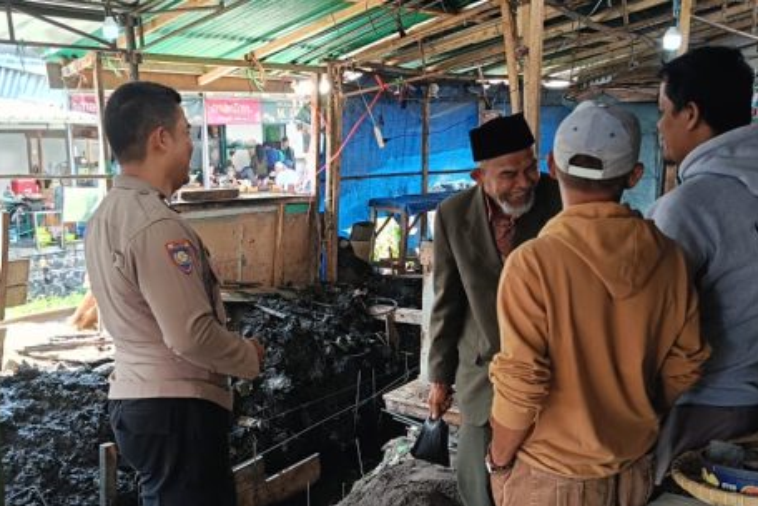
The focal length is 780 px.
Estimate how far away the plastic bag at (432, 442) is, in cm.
343.9
